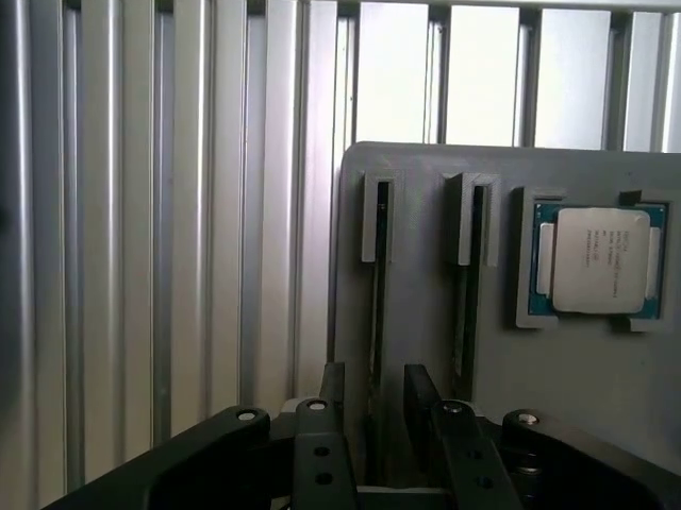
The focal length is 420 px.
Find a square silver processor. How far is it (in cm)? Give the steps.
Pixel: (601, 243)
Edges: (600, 208), (600, 313)
Apparent size = 313 - 208 = 105 px
Actual size ≈ 4.2 cm
Distance = focal length × actual size / apparent size = 420 × 4.2 / 105 = 16.8 cm
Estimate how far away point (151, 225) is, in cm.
18.8
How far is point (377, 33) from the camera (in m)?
0.18
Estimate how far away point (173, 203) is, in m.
0.19
